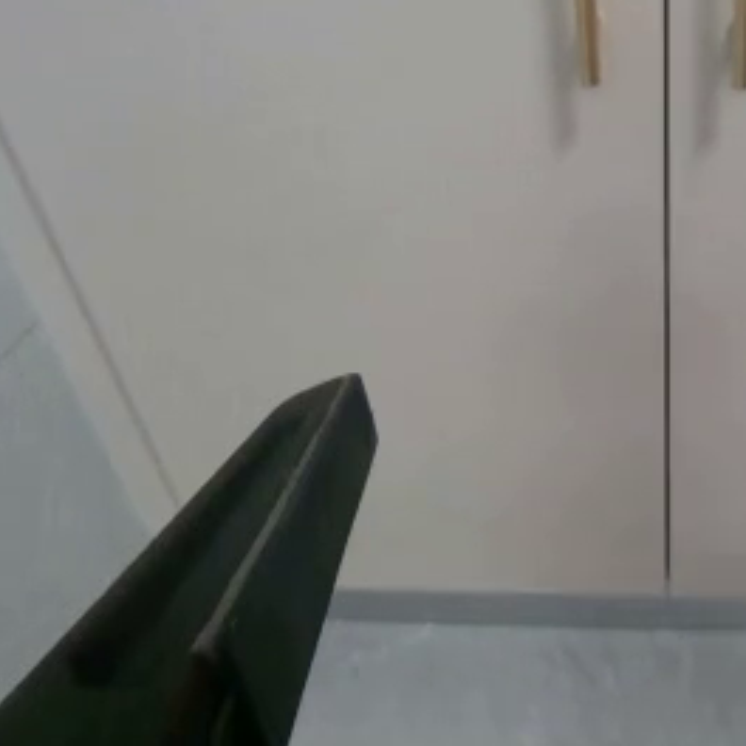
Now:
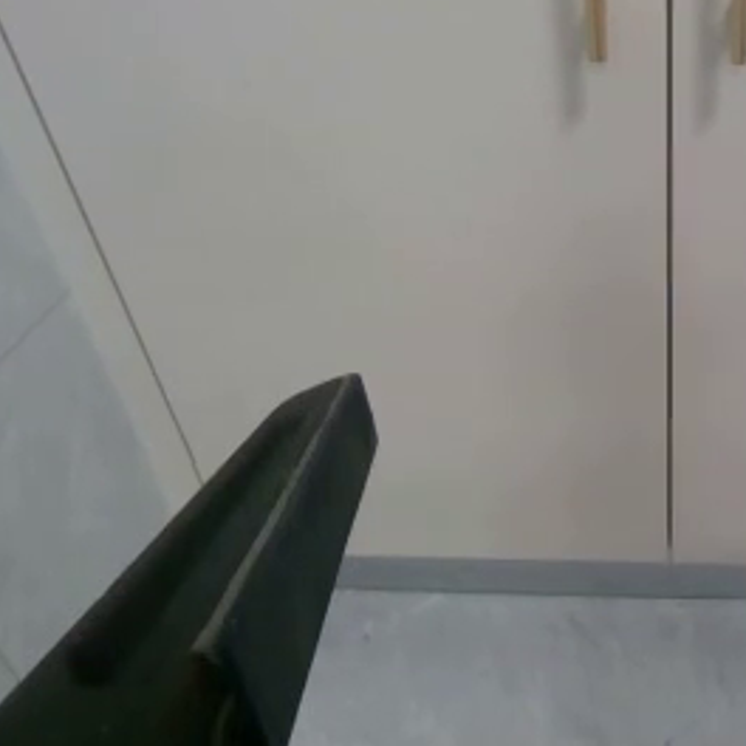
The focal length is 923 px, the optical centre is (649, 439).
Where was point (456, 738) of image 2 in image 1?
out of view
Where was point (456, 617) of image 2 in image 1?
[448, 648]
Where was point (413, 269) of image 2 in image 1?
[400, 297]
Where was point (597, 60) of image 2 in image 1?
[591, 84]
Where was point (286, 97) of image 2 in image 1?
[265, 119]
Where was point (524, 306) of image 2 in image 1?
[516, 335]
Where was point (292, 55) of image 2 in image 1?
[270, 75]
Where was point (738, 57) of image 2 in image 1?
[740, 82]
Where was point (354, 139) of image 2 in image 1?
[337, 163]
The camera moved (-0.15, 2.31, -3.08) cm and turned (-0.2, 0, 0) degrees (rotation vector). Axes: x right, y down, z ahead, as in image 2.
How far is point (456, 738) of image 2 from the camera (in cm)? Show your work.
In image 1: out of view, so can't triangulate
Depth by eye ≈ 89.0 cm
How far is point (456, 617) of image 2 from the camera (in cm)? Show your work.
In image 1: (448, 648)
Lens distortion: small
With the camera's turn undone = (448, 648) rotated by (0.2, 0, 0) degrees = (448, 645)
Disparity in y = 645 - 617 = 28 px
Pixels from centre = 645 - 439 = 206 px
Depth = (focal length · move down - pixels from centre · move ahead) / disparity = (923 · 2.31 - 206 · (-3.08)) / 28 = (2132.13 - (-634.48)) / 28 = 2766.61 / 28 = 98.8 cm
